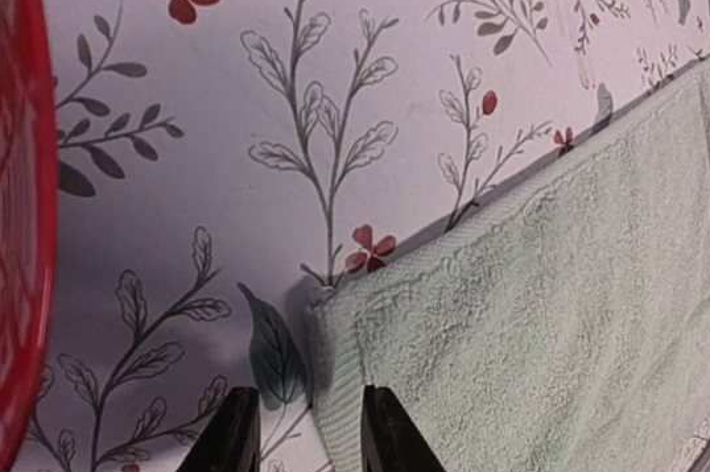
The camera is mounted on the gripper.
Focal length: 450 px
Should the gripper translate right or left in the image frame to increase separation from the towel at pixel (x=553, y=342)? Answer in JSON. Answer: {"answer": "left"}
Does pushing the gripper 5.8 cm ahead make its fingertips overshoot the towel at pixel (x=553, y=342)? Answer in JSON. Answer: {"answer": true}
